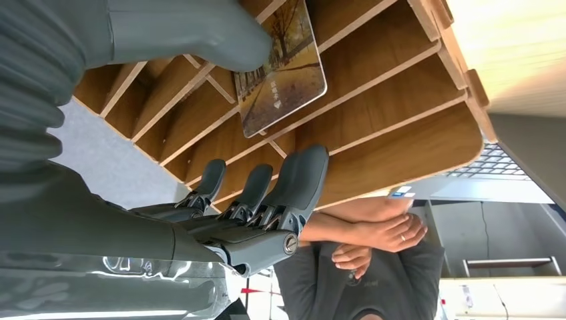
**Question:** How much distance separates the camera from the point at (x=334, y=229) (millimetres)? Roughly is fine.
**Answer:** 646 mm.

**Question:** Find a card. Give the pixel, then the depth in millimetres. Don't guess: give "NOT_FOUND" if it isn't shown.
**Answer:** (x=283, y=73), 123 mm

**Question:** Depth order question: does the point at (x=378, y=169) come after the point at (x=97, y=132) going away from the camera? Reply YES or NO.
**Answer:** NO.

